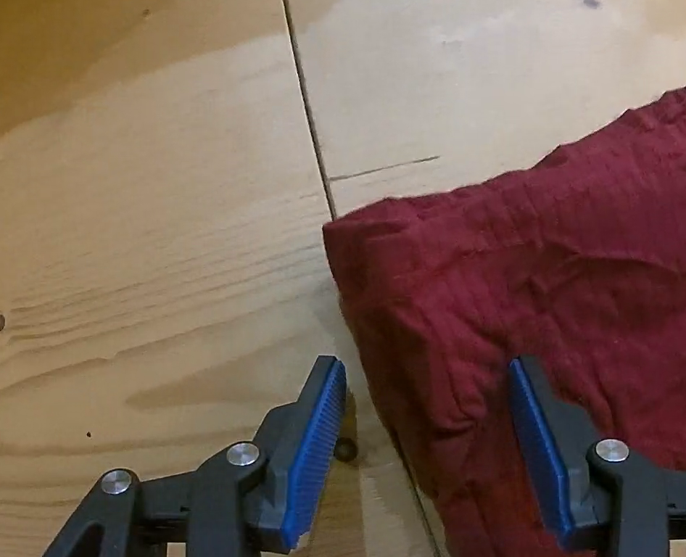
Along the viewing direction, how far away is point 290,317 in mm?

137 millimeters

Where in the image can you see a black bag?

I can't find the black bag in this picture.

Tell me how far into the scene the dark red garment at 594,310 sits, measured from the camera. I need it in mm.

120 millimeters

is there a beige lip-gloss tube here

No

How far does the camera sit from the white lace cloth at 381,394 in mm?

This photo doesn't show any white lace cloth.

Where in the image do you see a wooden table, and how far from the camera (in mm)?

109,208, 154 millimeters

